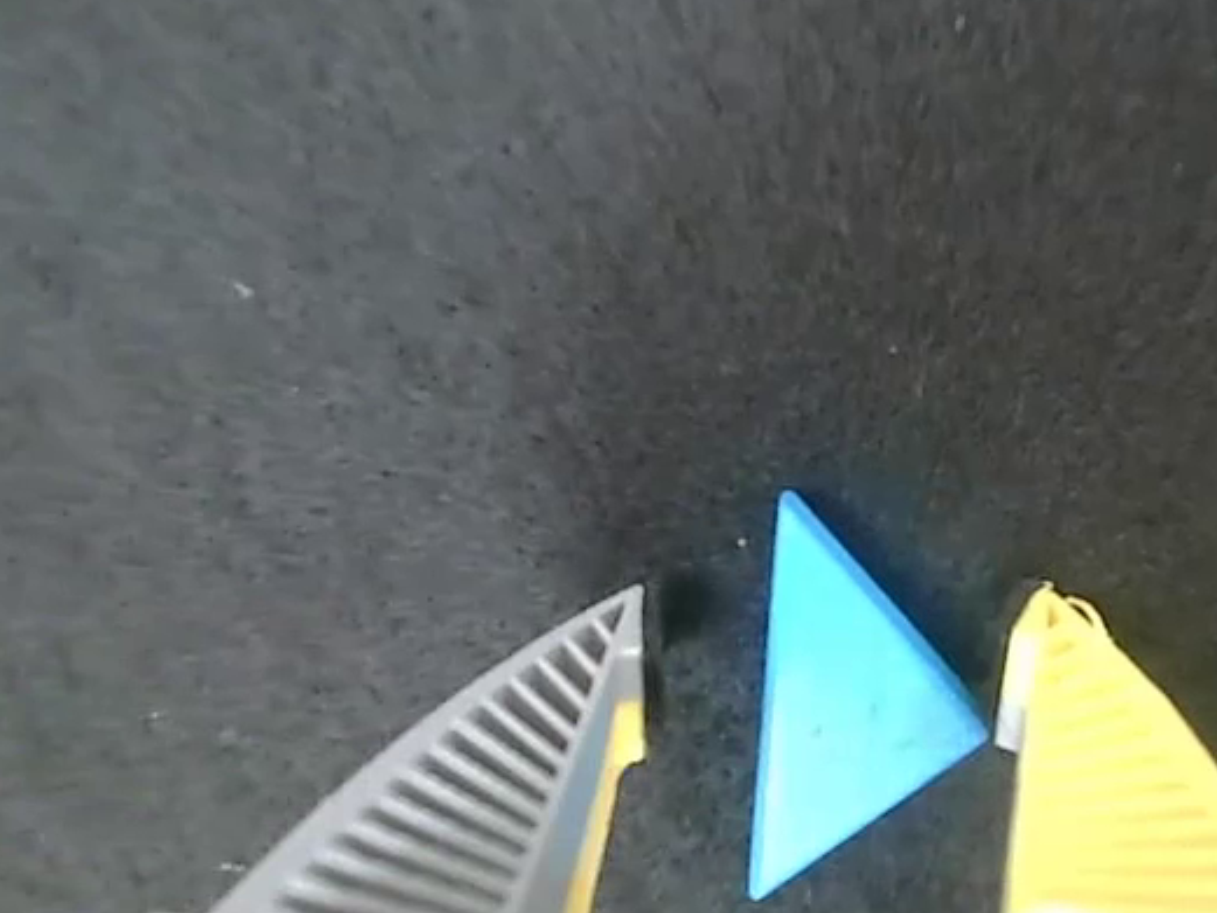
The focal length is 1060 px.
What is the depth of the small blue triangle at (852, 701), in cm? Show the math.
Real size ≈ 2.1 cm
Edges: (765, 695), (972, 711)
Size in pixels = √((972 − 765)² + (711 − 695)²) = 208 px
Distance from the camera = focal length × real size / size in pixels = 1060 × 2.1 / 208 = 10.7 cm
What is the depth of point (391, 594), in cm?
11.0
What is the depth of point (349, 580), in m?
0.110
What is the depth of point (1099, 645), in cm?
10.7
